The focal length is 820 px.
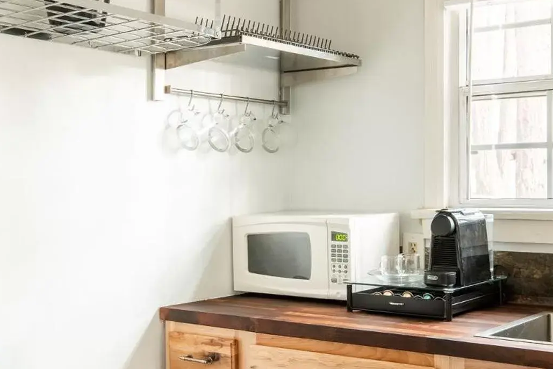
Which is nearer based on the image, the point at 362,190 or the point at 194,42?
the point at 194,42

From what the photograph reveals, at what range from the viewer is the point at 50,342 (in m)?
2.32

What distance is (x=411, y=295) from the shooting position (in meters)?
2.39

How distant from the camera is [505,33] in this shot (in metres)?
2.78

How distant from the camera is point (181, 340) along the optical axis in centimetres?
258

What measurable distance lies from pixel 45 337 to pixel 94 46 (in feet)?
2.79

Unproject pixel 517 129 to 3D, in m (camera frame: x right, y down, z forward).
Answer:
(0.82, -0.19, 2.76)

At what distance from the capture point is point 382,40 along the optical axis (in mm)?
2965

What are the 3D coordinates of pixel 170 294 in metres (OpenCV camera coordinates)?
(-0.35, 0.36, 2.69)

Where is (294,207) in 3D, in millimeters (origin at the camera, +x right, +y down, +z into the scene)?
(71, 89, 3221)

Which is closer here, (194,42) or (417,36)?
(194,42)

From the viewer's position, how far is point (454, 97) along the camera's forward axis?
2841 mm

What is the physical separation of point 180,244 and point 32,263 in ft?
1.87

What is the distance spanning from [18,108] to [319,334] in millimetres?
1028

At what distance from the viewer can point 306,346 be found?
2288 mm

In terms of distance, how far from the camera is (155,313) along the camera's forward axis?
2.64 m

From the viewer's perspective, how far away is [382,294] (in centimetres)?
245

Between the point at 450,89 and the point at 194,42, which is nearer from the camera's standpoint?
the point at 194,42

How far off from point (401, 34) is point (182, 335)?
51.1 inches

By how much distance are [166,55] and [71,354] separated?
0.97 metres

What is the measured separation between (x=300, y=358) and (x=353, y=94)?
1.13 m
